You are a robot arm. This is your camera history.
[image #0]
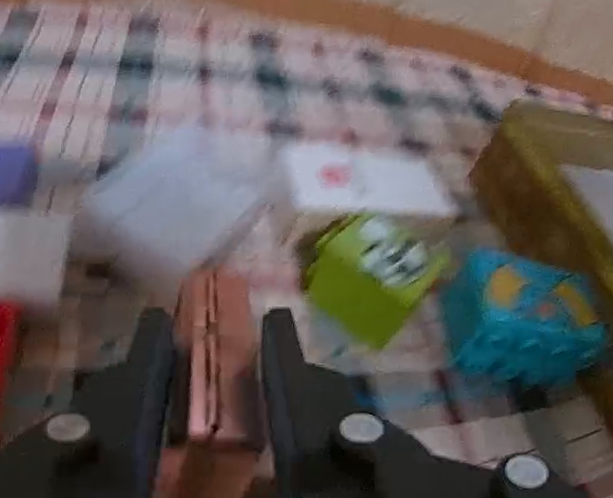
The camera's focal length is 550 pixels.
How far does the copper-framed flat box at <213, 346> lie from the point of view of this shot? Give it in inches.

4.4 inches

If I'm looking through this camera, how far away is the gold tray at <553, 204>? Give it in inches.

9.7 inches

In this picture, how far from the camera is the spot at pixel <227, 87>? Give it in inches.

12.2 inches

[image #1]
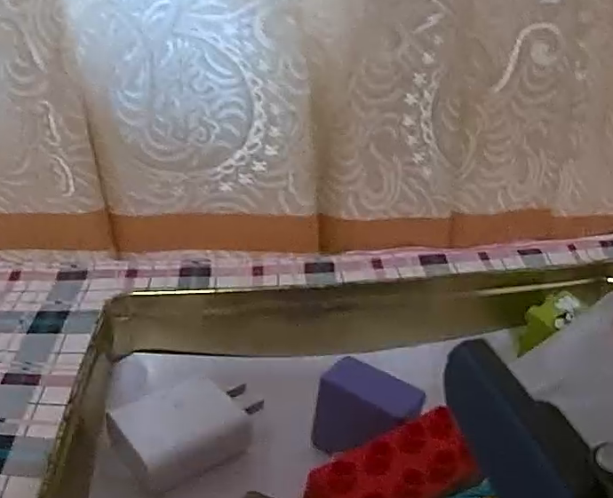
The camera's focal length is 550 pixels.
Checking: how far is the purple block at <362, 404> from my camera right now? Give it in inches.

7.8 inches

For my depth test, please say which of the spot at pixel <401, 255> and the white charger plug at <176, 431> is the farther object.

The spot at pixel <401, 255>

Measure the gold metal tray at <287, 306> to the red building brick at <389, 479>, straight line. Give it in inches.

4.5 inches

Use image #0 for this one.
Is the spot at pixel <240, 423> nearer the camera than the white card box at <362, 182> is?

Yes

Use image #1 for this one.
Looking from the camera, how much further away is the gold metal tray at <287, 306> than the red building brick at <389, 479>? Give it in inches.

3.8 inches

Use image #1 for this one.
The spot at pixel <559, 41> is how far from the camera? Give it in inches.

13.2 inches

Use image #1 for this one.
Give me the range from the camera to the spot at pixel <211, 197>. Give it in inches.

14.5 inches

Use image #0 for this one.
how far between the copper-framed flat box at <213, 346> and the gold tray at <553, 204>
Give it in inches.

7.9 inches

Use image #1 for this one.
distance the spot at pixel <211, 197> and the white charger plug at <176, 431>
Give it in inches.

8.0 inches

